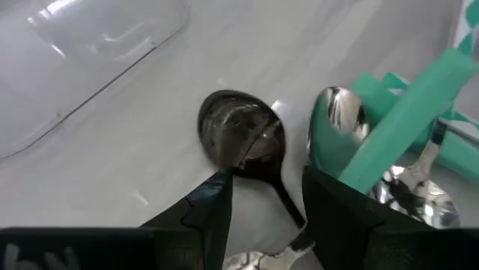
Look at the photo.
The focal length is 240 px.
To grasp the dark spoon at (240, 126), the jaws have to slide left.
